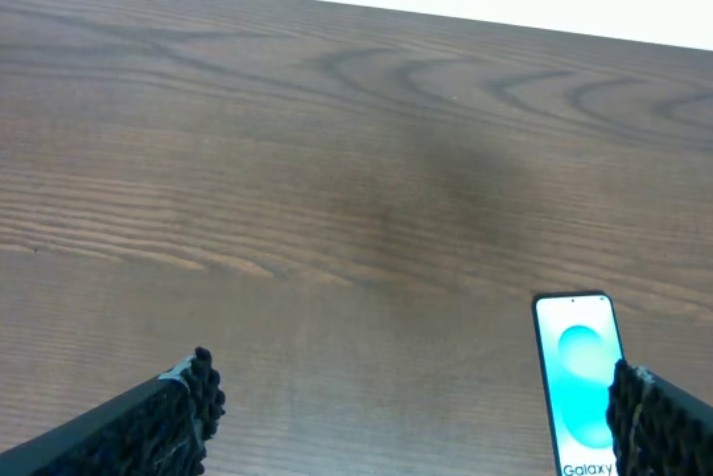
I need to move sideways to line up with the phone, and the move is six inches to the right.
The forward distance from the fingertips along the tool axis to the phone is nine inches.
